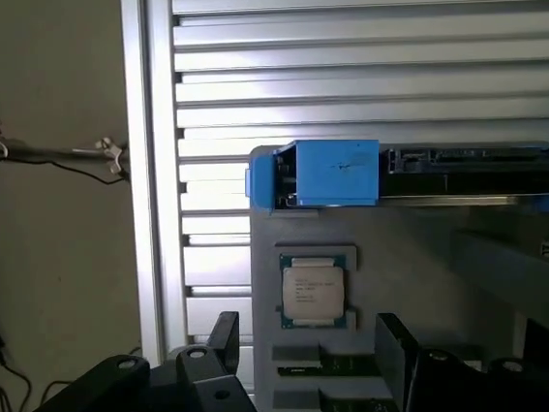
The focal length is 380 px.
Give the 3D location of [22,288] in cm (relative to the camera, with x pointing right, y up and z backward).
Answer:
(-78.8, -25.8, -118.1)

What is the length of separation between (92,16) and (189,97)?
3.400ft

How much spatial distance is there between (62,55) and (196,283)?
1.101 meters

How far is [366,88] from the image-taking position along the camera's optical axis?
0.274m

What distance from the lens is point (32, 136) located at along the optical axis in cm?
113.7

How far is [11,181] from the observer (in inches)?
45.45

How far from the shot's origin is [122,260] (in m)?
1.142

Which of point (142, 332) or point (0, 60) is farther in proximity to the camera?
point (0, 60)

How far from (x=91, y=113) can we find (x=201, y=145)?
982 mm

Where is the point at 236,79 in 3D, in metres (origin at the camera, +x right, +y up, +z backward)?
(-0.027, 0.092, -0.278)

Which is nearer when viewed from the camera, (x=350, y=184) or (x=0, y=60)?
(x=350, y=184)

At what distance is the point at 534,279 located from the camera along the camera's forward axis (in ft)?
0.549

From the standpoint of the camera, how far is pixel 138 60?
27.7 cm

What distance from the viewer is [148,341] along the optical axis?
29.4 centimetres

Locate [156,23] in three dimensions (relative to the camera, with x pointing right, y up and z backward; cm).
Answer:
(-8.5, 13.2, -27.7)

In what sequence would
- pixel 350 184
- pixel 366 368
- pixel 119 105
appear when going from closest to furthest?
pixel 350 184
pixel 366 368
pixel 119 105

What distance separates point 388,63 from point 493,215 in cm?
13.1

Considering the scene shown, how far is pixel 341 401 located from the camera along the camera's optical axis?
28.2 cm

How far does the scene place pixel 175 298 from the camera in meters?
0.292

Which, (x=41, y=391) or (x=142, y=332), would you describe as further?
(x=41, y=391)

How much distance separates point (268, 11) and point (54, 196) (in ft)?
3.605

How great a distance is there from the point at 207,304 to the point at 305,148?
0.671ft

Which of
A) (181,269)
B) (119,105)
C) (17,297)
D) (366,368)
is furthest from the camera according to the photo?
(17,297)
